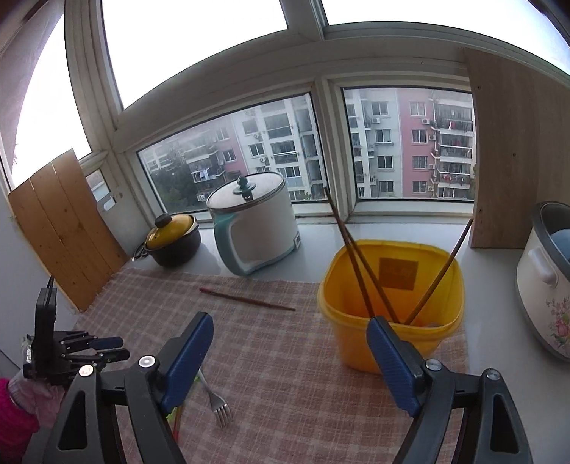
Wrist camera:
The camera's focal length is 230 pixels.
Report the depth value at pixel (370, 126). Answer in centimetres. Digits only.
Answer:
46.2
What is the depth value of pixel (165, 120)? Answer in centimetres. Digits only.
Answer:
52.0
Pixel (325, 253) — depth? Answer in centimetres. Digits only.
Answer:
48.0
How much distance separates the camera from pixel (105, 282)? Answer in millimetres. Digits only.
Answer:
588
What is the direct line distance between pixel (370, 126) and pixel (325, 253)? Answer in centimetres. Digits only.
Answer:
30.4
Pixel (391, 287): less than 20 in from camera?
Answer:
yes
